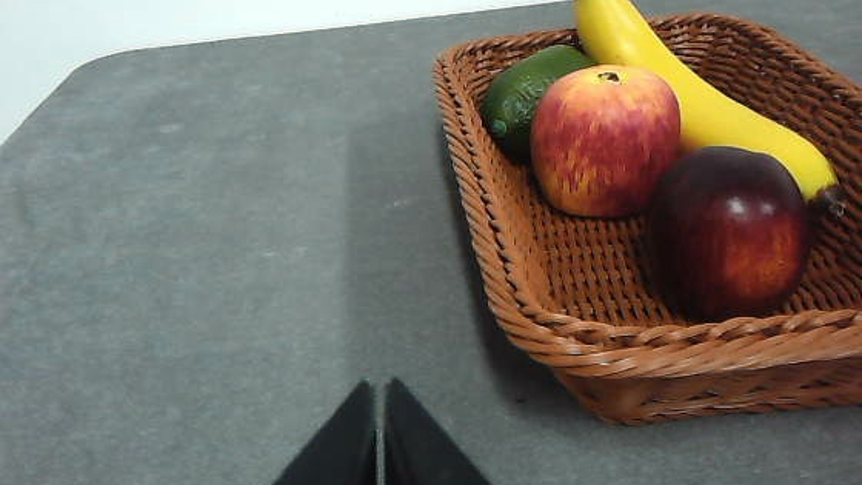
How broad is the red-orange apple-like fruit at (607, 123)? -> 0.067 m
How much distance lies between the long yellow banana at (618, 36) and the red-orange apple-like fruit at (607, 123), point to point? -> 0.103 m
